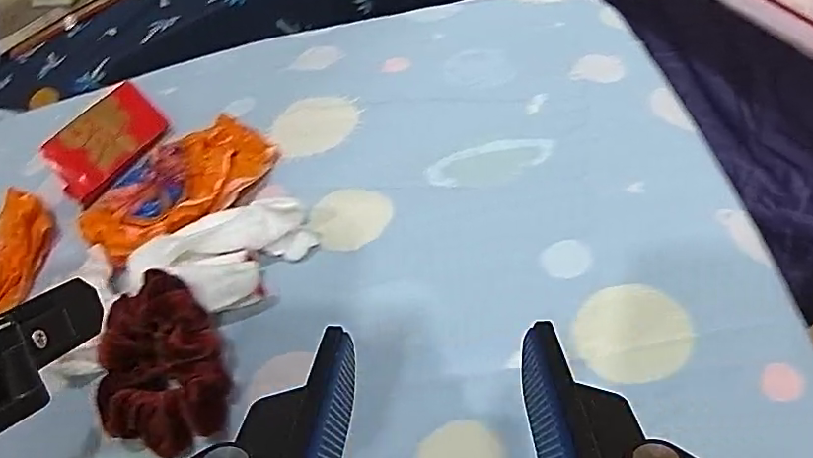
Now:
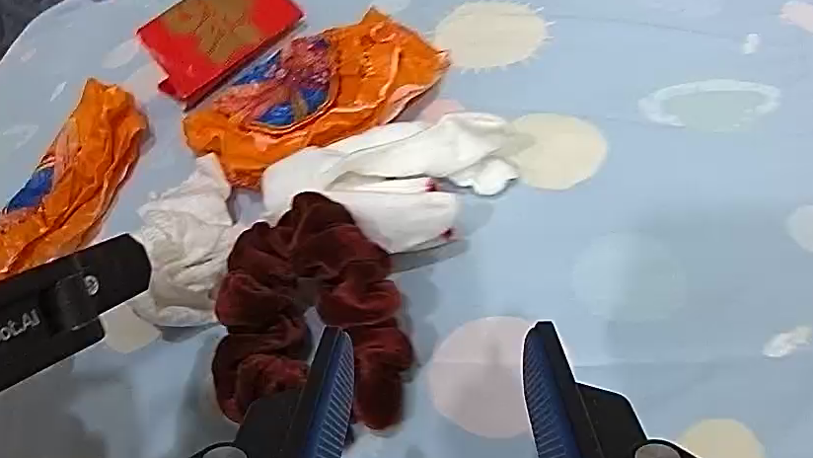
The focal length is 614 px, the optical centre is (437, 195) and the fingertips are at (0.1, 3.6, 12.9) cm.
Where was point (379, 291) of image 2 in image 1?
[200, 336]
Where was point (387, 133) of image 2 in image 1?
[214, 219]
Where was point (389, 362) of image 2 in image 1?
[209, 387]
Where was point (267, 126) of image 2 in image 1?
[140, 219]
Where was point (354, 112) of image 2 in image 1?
[197, 204]
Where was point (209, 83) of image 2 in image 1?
[98, 187]
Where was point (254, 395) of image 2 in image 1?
[122, 418]
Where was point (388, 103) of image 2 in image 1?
[223, 194]
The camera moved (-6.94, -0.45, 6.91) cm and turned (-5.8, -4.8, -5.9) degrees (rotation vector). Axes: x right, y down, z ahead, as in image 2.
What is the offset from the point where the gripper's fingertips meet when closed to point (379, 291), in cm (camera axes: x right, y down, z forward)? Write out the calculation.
In image 1: (200, 336)
Lens distortion: too large to triangulate
Depth ≈ 19.3 cm
Right of the camera = (x − centre x) × depth ÷ focal length = (379 − 437) × 19.3 ÷ 614 = -1.8 cm
Down from the camera = (y − centre y) × depth ÷ focal length = (291 − 195) × 19.3 ÷ 614 = 3.0 cm
Offset = (right, down, depth) − fingertips = (-1.8, 3.0, 19.3) − (0.1, 3.6, 12.9) = (-1.9, -0.6, 6.4) cm
Between the fingers? no
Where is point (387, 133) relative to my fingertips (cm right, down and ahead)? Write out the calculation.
In image 1: (214, 219)
Lens distortion: too large to triangulate
Depth ≈ 24.1 cm
Right of the camera = (x − centre x) × depth ÷ focal length = (387 − 437) × 24.1 ÷ 614 = -2.0 cm
Down from the camera = (y − centre y) × depth ÷ focal length = (133 − 195) × 24.1 ÷ 614 = -2.4 cm
Offset = (right, down, depth) − fingertips = (-2.0, -2.4, 24.1) − (0.1, 3.6, 12.9) = (-2.1, -6.0, 11.2) cm
Between the fingers? no
